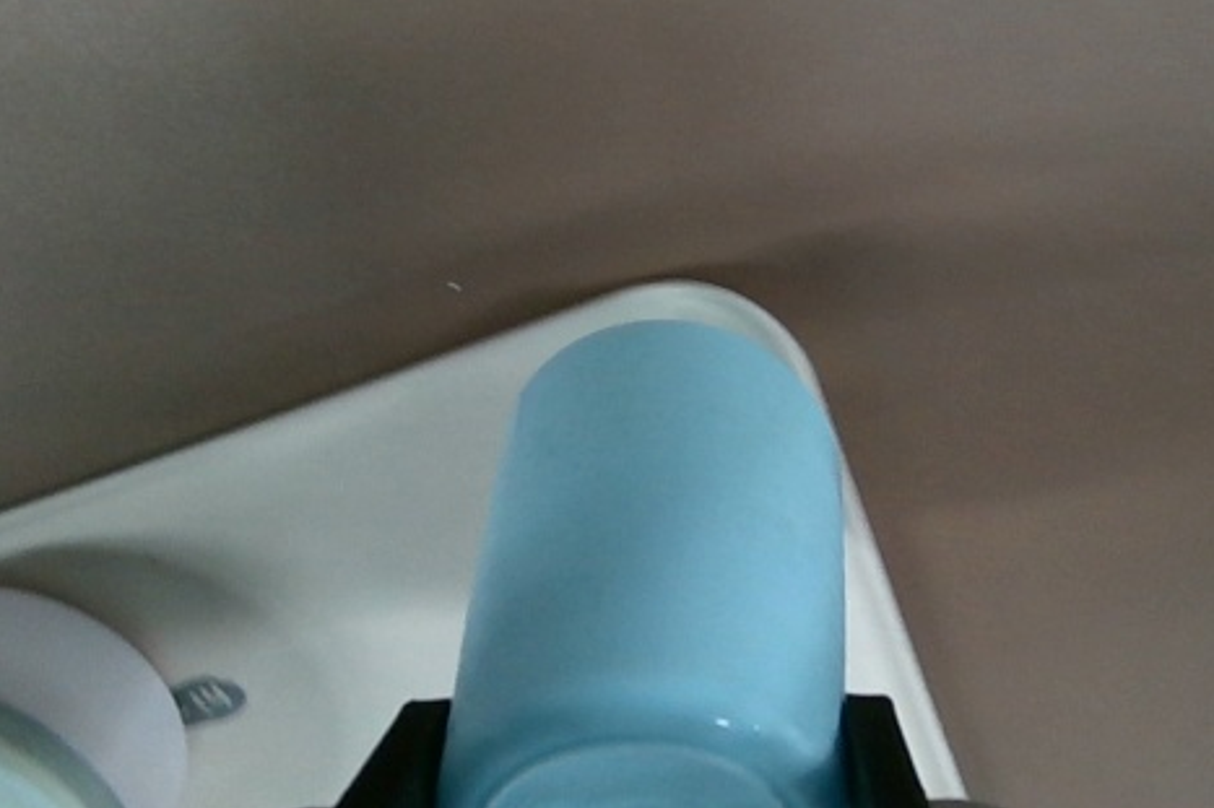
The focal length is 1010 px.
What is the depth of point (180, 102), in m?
0.23
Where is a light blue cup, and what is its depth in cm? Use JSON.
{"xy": [643, 778], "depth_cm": 12.7}
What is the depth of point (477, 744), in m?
0.13
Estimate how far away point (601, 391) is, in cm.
18.1
